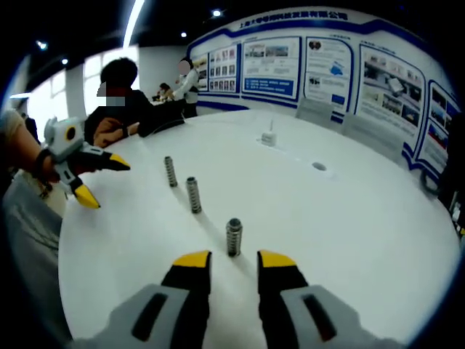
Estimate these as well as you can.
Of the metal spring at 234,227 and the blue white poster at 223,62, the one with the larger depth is the blue white poster.
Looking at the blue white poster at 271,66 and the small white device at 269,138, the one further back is the blue white poster.
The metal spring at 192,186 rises 2.2 inches from the table.
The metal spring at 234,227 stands 2.3 inches high.
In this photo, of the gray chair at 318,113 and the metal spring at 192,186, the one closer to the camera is the metal spring.
